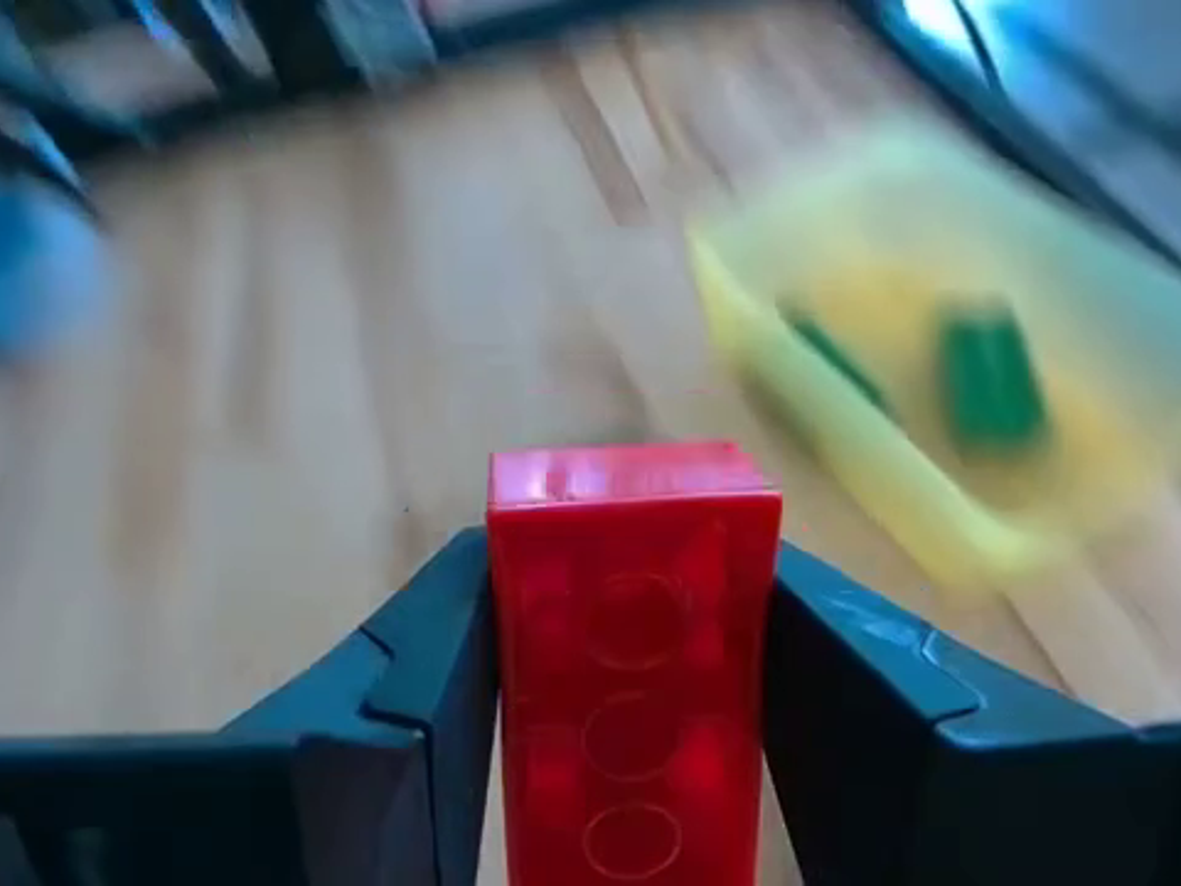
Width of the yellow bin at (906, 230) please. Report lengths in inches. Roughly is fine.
Approximately 7 in.
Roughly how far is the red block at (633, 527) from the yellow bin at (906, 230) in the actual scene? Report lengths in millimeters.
Approximately 354 mm.
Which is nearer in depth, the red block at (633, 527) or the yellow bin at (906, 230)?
The red block.
